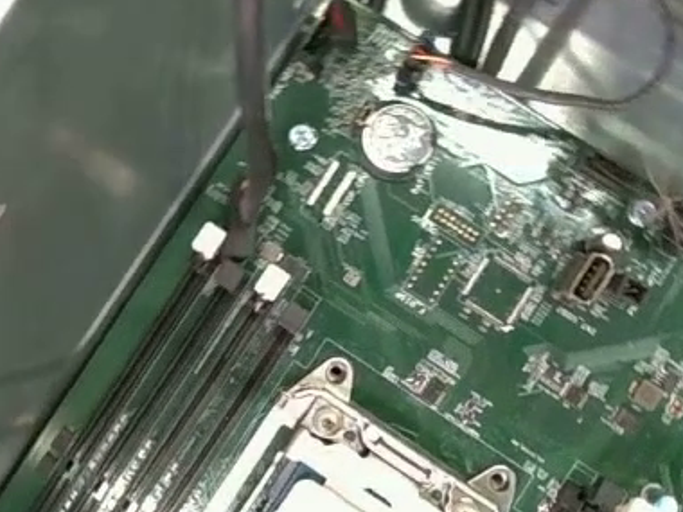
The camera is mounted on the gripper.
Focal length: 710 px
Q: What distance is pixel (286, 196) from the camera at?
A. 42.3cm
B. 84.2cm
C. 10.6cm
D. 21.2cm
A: D
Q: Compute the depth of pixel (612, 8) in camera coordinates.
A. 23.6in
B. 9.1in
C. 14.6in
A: B
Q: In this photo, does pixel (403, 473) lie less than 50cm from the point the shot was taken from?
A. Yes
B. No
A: A
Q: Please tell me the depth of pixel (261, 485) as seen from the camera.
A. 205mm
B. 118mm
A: A
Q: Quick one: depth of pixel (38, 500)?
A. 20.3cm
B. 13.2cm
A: A
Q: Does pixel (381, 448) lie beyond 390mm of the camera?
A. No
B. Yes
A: A
